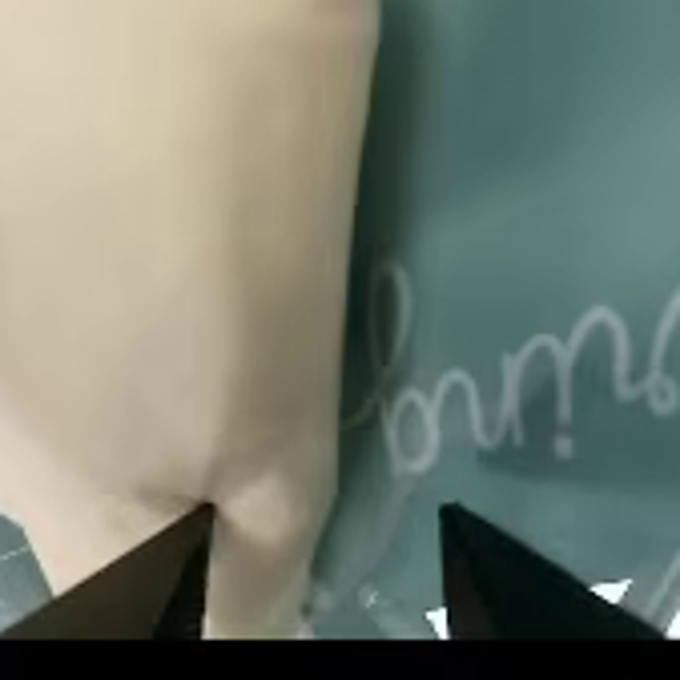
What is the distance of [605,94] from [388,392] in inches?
2.72

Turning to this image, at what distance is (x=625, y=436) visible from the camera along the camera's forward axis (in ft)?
0.473

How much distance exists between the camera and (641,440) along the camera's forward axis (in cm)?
14.3

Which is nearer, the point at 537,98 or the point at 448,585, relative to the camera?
the point at 537,98

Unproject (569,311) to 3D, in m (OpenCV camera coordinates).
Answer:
(0.035, -0.004, 0.141)

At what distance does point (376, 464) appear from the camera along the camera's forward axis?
0.184 metres

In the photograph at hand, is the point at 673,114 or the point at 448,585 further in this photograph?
the point at 448,585

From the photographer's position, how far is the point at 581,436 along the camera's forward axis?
0.489 feet

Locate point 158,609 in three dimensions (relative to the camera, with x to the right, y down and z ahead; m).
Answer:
(-0.028, 0.042, 0.144)

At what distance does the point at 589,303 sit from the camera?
0.139 metres

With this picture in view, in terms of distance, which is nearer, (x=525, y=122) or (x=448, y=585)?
(x=525, y=122)

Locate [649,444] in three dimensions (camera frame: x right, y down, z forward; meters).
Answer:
(0.047, 0.016, 0.142)

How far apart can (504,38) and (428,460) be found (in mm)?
78

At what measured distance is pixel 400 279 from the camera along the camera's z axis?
0.160 meters

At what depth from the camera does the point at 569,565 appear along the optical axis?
0.533ft

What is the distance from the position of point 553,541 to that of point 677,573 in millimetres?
22

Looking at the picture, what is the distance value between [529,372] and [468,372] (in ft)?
0.039

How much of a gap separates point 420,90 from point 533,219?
0.027 m

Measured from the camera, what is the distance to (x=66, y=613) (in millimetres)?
136

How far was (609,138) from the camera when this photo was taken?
0.127 meters
